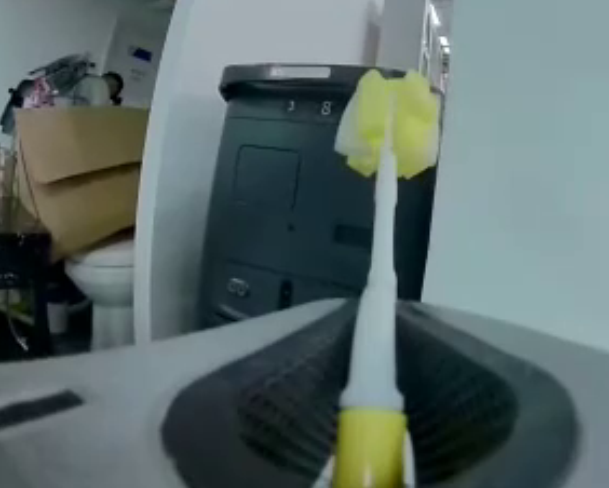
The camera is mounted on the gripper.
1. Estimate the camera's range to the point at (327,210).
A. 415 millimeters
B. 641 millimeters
B
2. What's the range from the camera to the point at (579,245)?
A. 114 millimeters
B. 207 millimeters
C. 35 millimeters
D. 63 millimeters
B
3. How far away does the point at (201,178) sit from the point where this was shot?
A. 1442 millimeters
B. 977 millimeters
B
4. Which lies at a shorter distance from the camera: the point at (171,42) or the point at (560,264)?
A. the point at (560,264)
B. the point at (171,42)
A
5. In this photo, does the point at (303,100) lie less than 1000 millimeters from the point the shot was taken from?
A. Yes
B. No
A
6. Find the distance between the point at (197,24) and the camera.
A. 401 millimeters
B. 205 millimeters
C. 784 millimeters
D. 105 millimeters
C
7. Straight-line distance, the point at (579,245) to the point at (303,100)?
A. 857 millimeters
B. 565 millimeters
B
